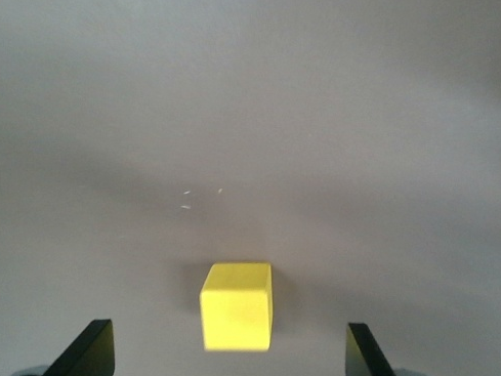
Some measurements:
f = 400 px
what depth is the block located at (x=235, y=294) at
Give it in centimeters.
28.6 cm.

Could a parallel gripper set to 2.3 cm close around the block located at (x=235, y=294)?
No.

